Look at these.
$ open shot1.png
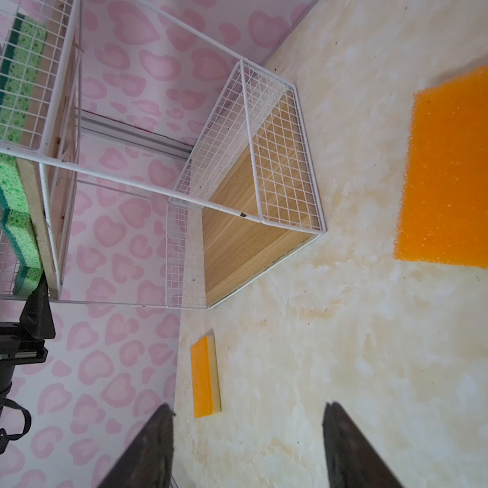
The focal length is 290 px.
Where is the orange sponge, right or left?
right

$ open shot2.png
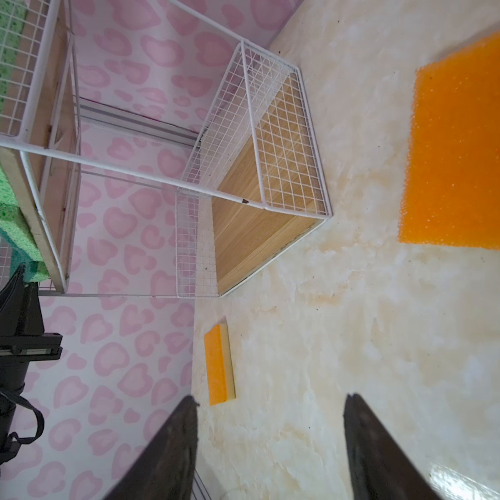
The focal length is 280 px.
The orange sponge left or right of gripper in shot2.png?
right

